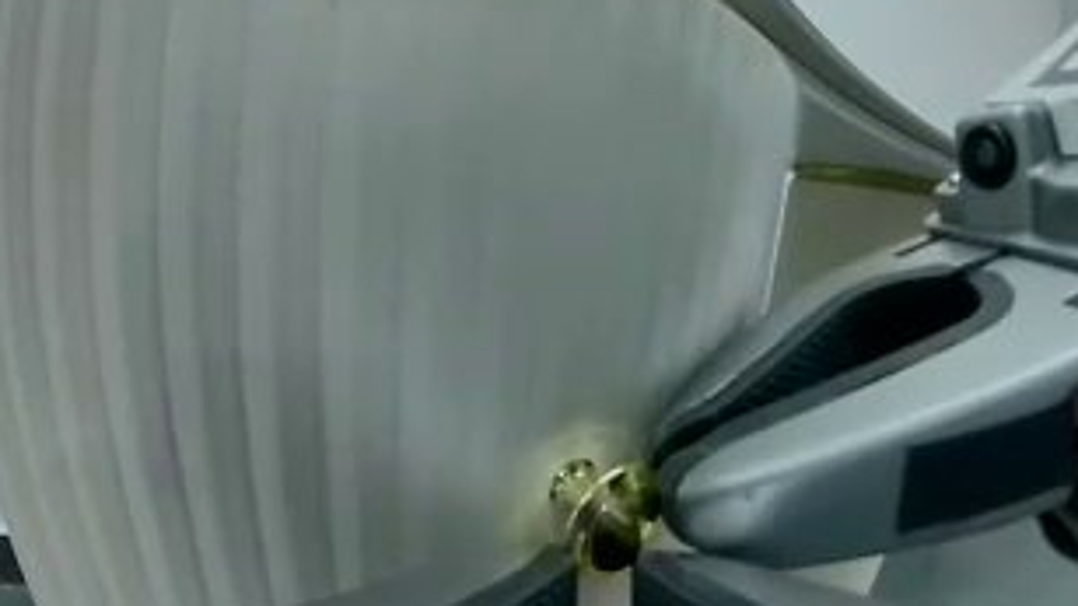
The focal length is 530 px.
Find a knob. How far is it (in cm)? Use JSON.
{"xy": [596, 509], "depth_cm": 11.0}
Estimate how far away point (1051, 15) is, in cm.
178.6
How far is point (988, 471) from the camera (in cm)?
7.6
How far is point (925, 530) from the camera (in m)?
0.080
